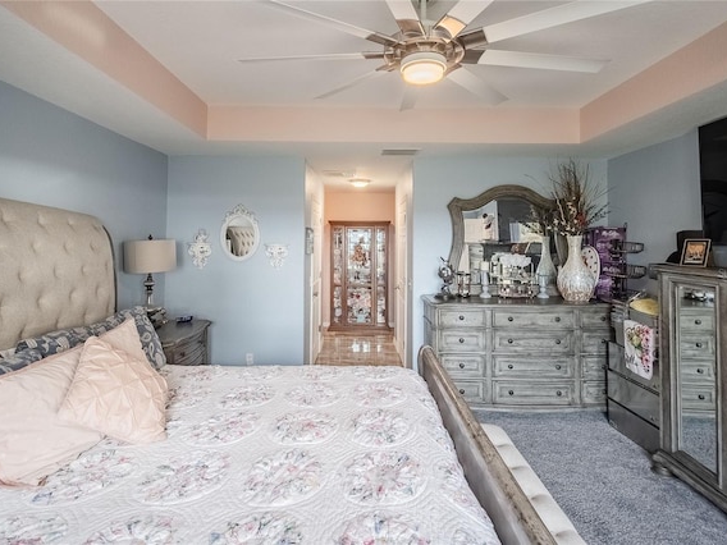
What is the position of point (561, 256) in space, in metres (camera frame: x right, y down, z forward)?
(1.99, -0.16, 3.91)

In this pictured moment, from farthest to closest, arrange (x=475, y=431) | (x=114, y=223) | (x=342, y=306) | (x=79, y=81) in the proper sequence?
(x=342, y=306), (x=114, y=223), (x=79, y=81), (x=475, y=431)

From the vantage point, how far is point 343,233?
22.3ft

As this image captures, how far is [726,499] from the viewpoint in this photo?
2075mm

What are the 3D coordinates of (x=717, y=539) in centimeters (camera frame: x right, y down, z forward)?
(178, 134, 197)

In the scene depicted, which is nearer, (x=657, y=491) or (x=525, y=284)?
(x=657, y=491)

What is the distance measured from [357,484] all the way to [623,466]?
2.36 metres

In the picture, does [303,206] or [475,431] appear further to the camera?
[303,206]

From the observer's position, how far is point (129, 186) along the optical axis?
3.12 metres

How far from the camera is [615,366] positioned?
3224 mm

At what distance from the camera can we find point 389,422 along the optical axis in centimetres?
156

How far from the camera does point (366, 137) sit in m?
3.33

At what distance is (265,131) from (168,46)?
1070 millimetres

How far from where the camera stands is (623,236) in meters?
3.69

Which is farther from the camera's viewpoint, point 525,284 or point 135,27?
point 525,284

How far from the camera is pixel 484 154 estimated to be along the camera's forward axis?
3800 millimetres

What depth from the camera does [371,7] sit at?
1.93 metres

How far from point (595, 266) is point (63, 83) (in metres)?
4.27

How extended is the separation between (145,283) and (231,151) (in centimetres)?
145

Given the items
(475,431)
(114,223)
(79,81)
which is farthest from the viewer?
(114,223)

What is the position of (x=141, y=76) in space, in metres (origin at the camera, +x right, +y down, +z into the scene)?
(-1.34, -1.18, 2.27)

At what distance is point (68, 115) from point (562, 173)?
4203 mm

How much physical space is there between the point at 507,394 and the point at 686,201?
2.08 m
